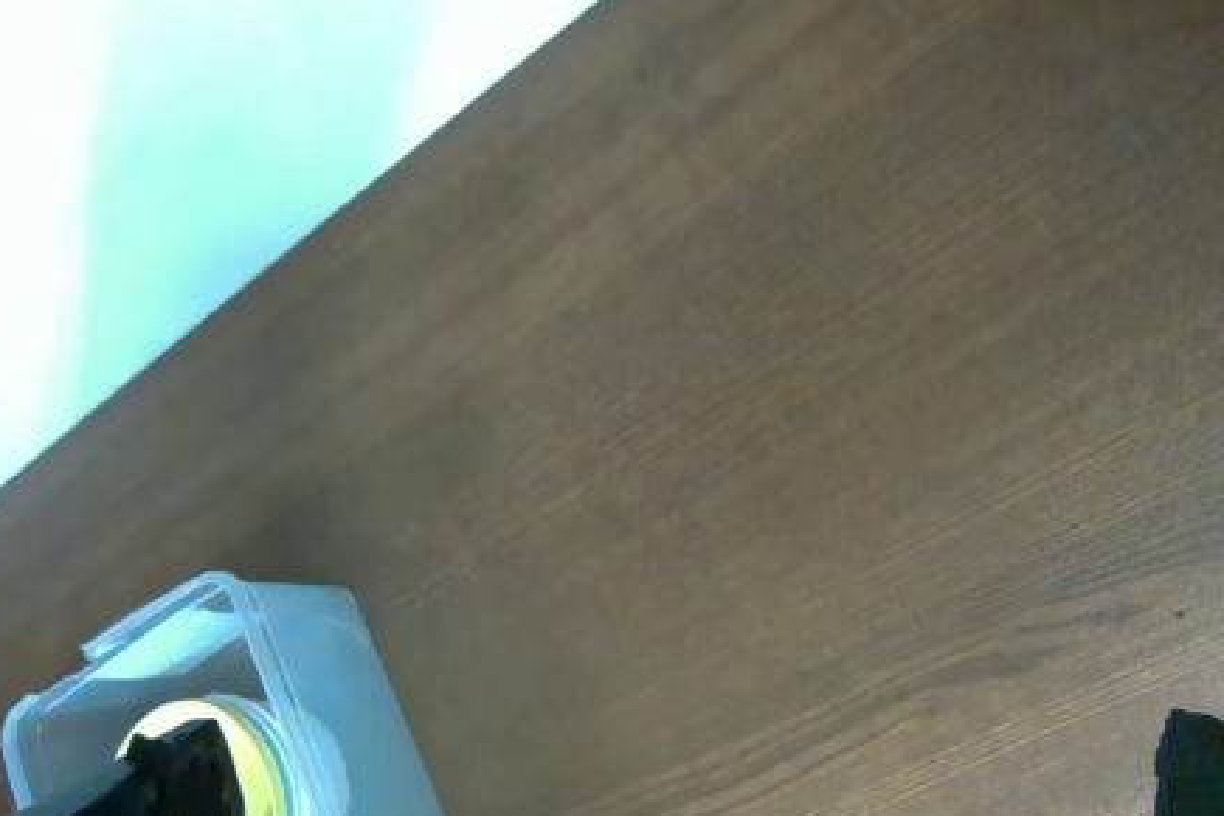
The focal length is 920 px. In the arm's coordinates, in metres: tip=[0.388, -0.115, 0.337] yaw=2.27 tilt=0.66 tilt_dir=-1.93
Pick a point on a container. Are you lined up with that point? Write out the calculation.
Container: at (254, 640)
Where the gripper would land, going straight down: (945, 611)
Offset right in the image ≈ -0.315 m
Offset up in the image ≈ -0.019 m
Image right, in the arm's axes = (cos(yaw), sin(yaw)) = (cos(2.27), sin(2.27)) = (-0.644, 0.765)
Image up, in the arm's axes = (-sin(yaw), cos(yaw)) = (-0.765, -0.644)
Move = offset right × image right + offset up × image up = -0.315 × (-0.644, 0.765) + (-0.019) × (-0.765, -0.644) = (0.217, -0.229) m
Target = tip + move = (0.388, -0.115) + (0.217, -0.229) = (0.605, -0.344) m
Length of the move = √(0.217² + (-0.229)²) = 0.315 m
Lined up (within 0.02 m)? 0.315 ≥ 0.02, so no
